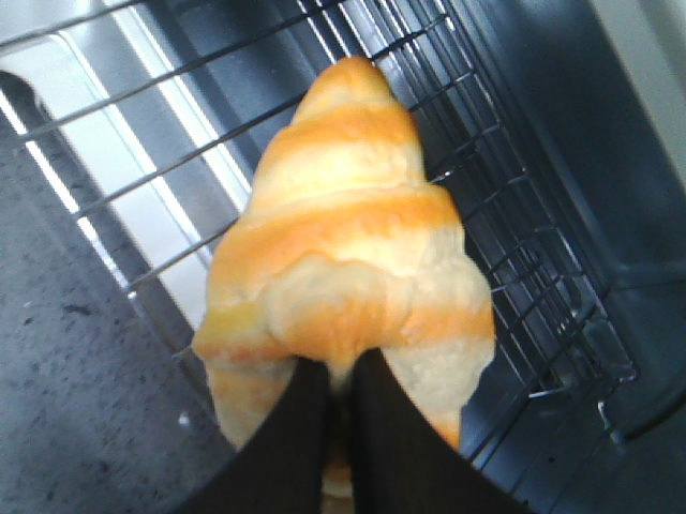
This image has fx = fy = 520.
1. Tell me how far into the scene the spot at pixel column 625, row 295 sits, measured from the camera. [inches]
About 11.4 in.
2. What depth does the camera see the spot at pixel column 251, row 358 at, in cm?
It's roughly 11.0 cm from the lens.
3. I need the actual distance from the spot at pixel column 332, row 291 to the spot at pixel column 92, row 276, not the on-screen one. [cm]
Straight line: 14.1 cm.
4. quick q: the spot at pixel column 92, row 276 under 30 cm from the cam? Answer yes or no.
Yes
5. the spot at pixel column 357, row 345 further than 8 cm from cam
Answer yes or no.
Yes
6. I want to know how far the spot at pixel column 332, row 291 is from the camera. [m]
The camera is 0.103 m from the spot at pixel column 332, row 291.
